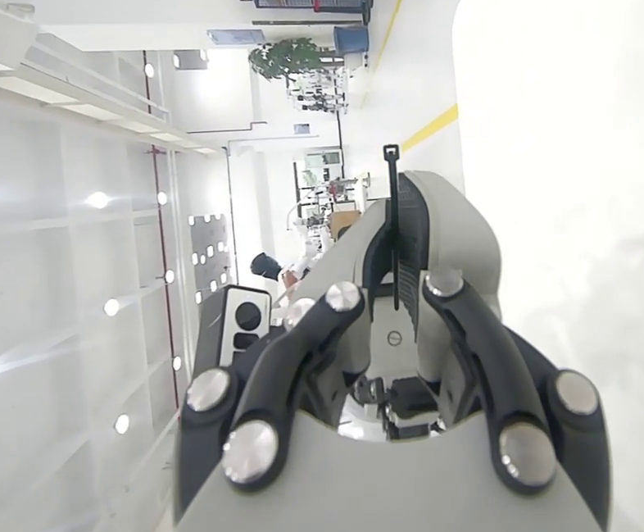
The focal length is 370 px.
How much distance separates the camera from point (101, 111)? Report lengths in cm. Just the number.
581.6

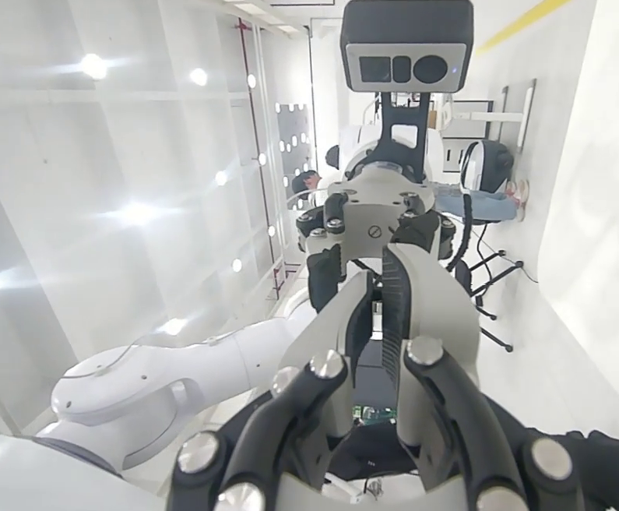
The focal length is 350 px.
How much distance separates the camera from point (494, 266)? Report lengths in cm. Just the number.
294.2

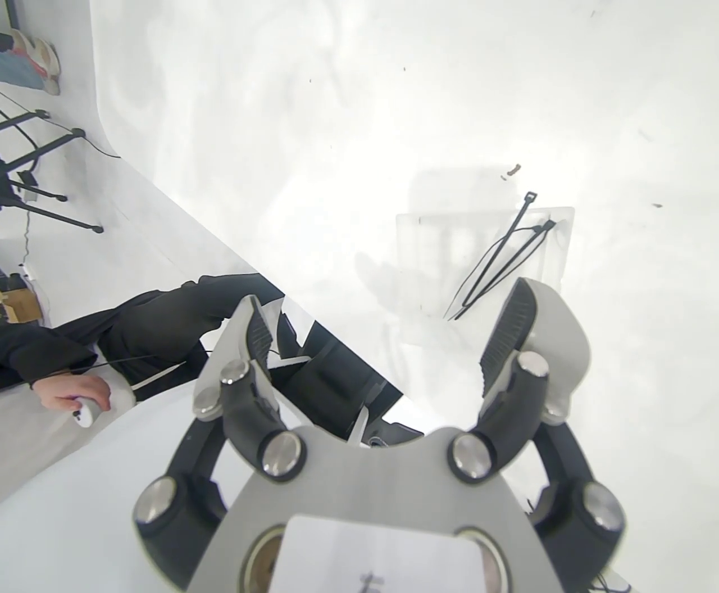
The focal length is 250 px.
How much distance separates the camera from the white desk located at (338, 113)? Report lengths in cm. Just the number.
19.5

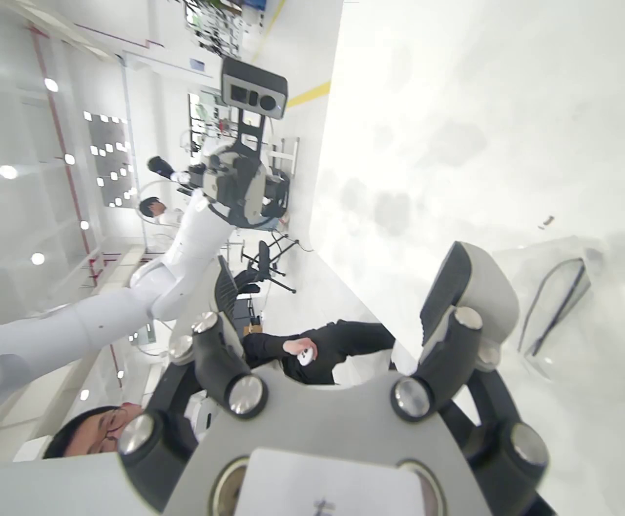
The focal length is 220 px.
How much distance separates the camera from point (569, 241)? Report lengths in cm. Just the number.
16.3

